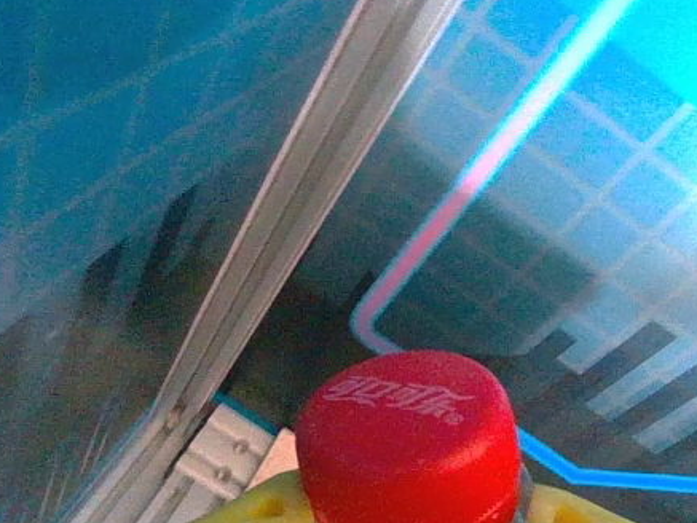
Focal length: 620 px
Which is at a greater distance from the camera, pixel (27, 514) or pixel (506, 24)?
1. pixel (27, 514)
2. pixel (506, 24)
1
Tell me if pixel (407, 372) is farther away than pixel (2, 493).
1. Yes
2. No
2
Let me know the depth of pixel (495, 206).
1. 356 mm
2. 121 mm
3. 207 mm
1
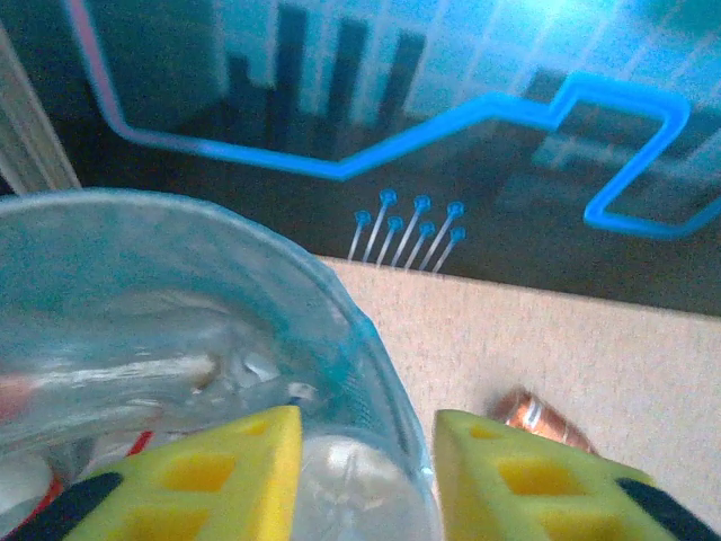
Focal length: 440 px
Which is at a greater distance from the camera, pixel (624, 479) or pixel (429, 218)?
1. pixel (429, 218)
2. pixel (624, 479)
1
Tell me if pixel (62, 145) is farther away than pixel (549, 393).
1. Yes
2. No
2
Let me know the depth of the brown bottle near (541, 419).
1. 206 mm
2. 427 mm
2
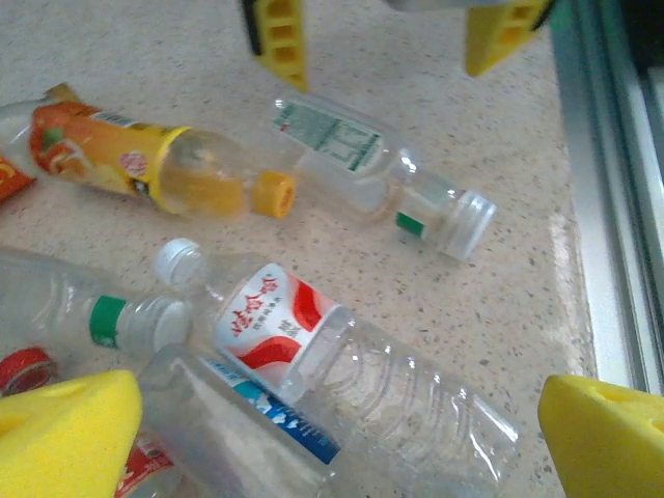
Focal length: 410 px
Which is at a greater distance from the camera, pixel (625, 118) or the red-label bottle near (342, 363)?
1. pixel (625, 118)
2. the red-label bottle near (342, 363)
1
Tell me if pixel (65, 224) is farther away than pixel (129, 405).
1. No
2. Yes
2
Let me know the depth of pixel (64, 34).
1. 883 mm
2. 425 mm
2
